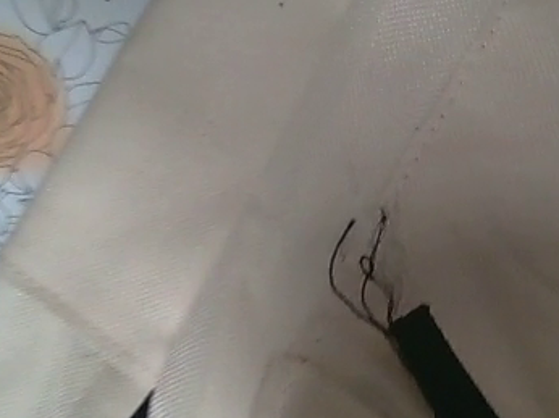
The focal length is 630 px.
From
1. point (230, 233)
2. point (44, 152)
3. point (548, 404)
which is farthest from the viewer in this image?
point (44, 152)

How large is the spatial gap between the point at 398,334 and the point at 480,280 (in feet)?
0.077

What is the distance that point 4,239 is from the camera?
0.195 metres

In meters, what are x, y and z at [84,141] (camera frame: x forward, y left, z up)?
(0.175, 0.050, 0.018)

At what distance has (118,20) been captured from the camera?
19.9 centimetres

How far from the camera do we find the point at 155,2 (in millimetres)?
174

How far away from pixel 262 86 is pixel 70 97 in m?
0.068

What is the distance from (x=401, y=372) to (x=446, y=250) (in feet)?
0.096

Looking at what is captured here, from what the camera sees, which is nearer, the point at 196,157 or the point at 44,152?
the point at 196,157

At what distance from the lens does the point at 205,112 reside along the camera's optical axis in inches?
6.52

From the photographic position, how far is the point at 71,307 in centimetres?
17.1

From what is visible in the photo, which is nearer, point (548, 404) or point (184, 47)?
point (548, 404)

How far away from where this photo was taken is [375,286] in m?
0.143

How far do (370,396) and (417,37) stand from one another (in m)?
0.081

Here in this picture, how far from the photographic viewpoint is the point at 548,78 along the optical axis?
134mm

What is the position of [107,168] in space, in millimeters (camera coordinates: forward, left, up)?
(171, 44, 10)

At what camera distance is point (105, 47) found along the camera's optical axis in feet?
0.652

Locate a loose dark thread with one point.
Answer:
(362, 265)
